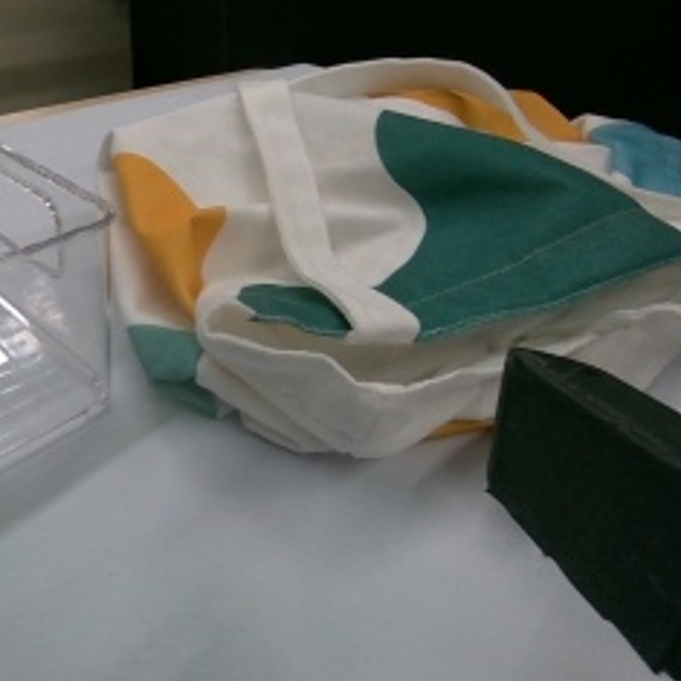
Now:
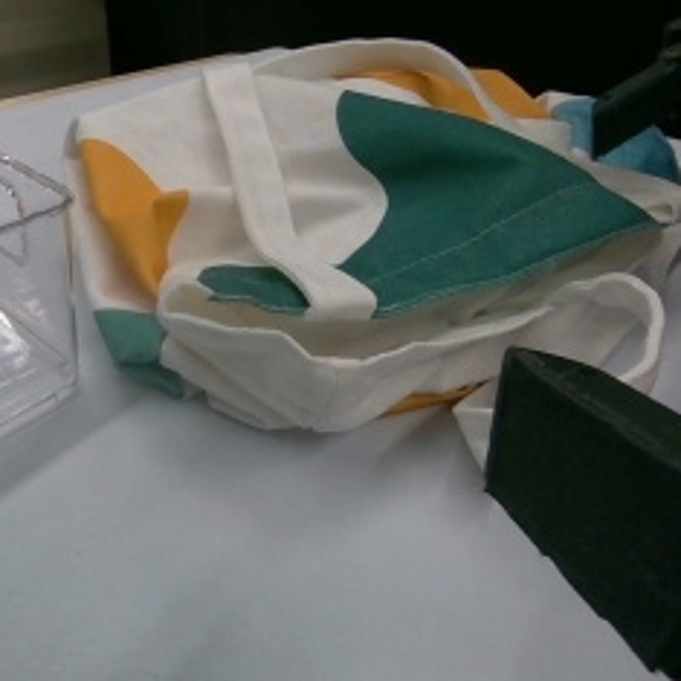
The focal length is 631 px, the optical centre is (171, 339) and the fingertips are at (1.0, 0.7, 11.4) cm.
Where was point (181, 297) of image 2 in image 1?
[222, 316]
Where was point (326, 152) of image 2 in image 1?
[363, 171]
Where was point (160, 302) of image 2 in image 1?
[200, 322]
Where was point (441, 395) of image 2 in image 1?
[481, 422]
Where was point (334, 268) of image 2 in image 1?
[373, 289]
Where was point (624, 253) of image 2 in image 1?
[669, 282]
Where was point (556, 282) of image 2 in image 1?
[602, 310]
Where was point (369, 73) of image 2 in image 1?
[403, 92]
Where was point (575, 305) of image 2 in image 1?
[620, 334]
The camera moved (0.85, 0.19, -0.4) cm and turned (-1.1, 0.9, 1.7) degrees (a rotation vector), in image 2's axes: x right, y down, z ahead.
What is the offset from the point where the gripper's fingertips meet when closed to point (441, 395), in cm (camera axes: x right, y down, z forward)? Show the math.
Match in image 1: (481, 422)
Lens distortion: small
Without the rotation = (481, 422) rotated by (1.1, -0.9, -1.7) degrees = (470, 400)
Parallax in x = 470 - 441 = 29 px
Pixels from centre = 470 - 171 = 299 px
Depth = (focal length × move right - pixels from centre × move ahead) / parallax = (631 × 0.85 - 299 × (-0.4)) / 29 = (536.35 - (-119.6)) / 29 = 655.95 / 29 = 22.6 cm
Right of the camera = (x - centre x) × depth / focal length = (441 - 171) × 22.6 / 631 = 9.7 cm
Down from the camera = (y - centre y) × depth / focal length = (395 - 339) × 22.6 / 631 = 2.0 cm
Offset = (right, down, depth) - fingertips = (9.7, 2.0, 22.6) - (1.0, 0.7, 11.4) = (8.7, 1.3, 11.2) cm
Between the fingers? no
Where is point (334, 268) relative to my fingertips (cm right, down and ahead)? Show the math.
Match in image 1: (373, 289)
Lens distortion: small
Without the rotation = (373, 289) rotated by (1.1, -0.9, -1.7) degrees = (361, 271)
Parallax in x = 361 - 334 = 27 px
Pixels from centre = 361 - 171 = 190 px
Depth = (focal length × move right - pixels from centre × move ahead) / parallax = (631 × 0.85 - 190 × (-0.4)) / 27 = (536.35 - (-76)) / 27 = 612.35 / 27 = 22.7 cm
Right of the camera = (x - centre x) × depth / focal length = (334 - 171) × 22.7 / 631 = 5.9 cm
Down from the camera = (y - centre y) × depth / focal length = (268 - 339) × 22.7 / 631 = -2.6 cm
Offset = (right, down, depth) - fingertips = (5.9, -2.6, 22.7) - (1.0, 0.7, 11.4) = (4.9, -3.3, 11.3) cm
Between the fingers? no
